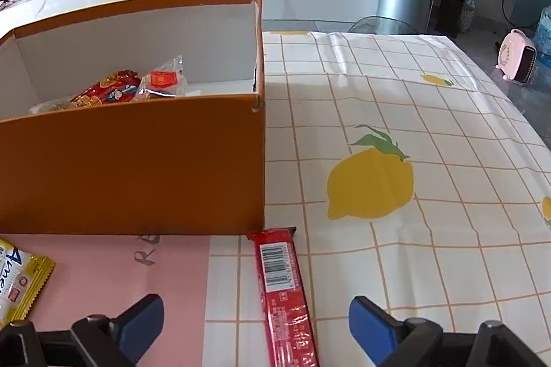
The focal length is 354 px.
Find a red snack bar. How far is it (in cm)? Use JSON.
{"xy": [287, 307], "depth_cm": 20.5}
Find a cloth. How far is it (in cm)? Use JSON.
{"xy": [428, 126], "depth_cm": 34.2}
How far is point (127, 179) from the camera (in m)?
0.209
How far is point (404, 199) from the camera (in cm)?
27.3
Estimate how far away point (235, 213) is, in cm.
23.7
